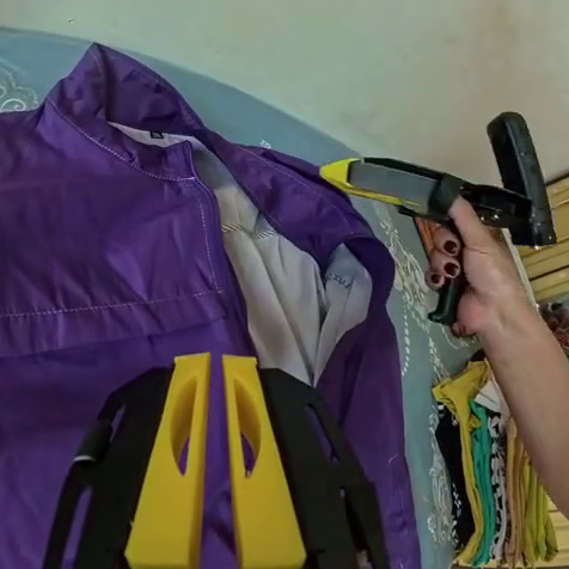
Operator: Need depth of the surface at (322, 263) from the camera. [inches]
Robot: 18.1 in.
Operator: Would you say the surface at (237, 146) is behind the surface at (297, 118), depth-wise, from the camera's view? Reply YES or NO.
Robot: NO.
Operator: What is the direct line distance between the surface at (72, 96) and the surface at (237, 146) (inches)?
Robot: 7.9 in.
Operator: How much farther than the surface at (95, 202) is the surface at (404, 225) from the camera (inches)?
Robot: 24.8 in.
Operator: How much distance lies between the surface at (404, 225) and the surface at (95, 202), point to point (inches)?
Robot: 31.0 in.
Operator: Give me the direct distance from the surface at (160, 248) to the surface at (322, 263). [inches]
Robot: 9.8 in.
